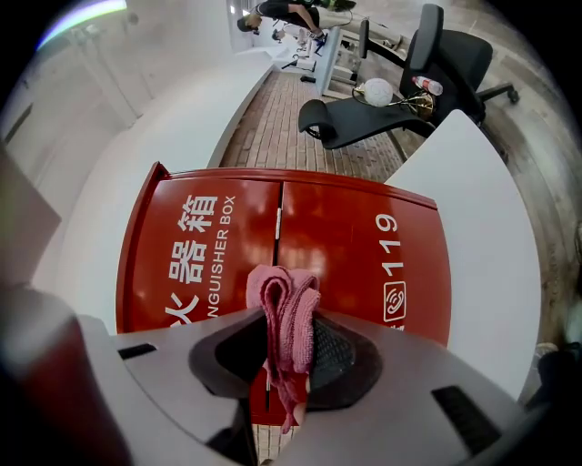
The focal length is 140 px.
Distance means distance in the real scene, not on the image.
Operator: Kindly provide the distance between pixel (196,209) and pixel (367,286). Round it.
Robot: 22 cm
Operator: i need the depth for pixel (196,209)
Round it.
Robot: 15 cm
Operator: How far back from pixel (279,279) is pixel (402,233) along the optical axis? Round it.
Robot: 6 cm
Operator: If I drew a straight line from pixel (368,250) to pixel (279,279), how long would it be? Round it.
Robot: 11 cm
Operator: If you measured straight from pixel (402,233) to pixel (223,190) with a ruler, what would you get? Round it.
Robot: 24 cm
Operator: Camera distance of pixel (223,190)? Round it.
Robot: 16 cm
